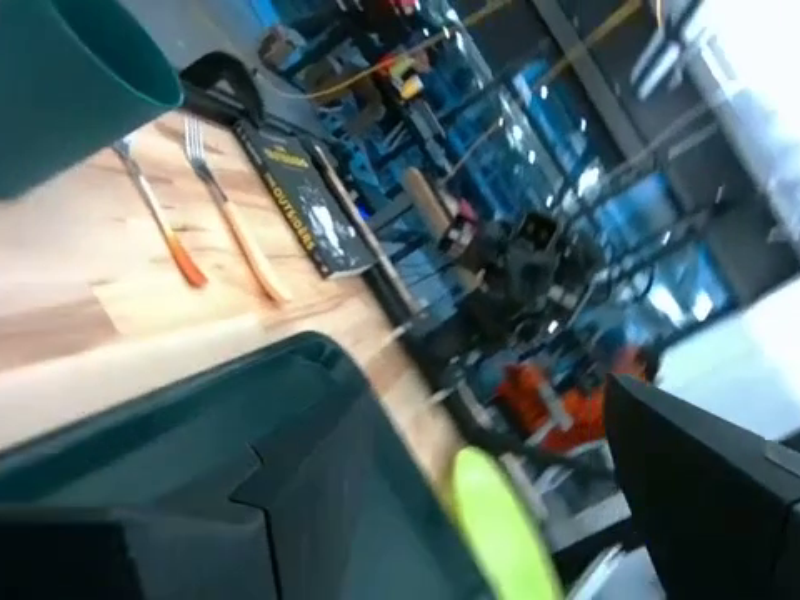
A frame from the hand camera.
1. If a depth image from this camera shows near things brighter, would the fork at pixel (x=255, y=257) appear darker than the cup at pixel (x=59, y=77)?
Yes.
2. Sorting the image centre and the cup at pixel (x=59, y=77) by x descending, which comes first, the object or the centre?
The centre.
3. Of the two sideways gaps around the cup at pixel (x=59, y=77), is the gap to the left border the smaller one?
Yes.
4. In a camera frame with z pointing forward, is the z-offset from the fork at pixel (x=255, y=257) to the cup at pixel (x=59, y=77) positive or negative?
Negative.
